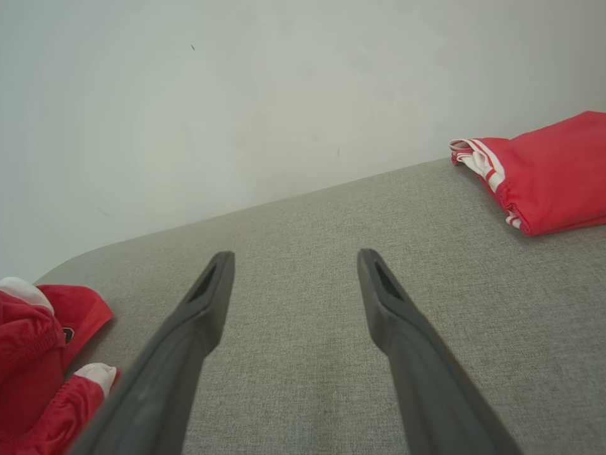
(1) What is the direct line distance between the spot at pixel column 398, row 232 and the spot at pixel column 208, row 333?
(A) 38.7 cm
(B) 6.6 cm
(C) 11.9 cm
(D) 21.4 cm
Solution: D
(2) how far is the spot at pixel column 203, row 143 from the spot at pixel column 164, row 151 in real life
(A) 12.2 cm
(B) 8.6 cm
Solution: B
(3) Find the distance between the spot at pixel column 38, row 70 and the camera.
(A) 55.9 cm
(B) 114.0 cm
Solution: A
(4) What's the spatial distance between the spot at pixel column 38, row 70 and the spot at pixel column 240, row 68?
(A) 7.4 cm
(B) 39.9 cm
(C) 13.0 cm
(D) 22.8 cm
Solution: B
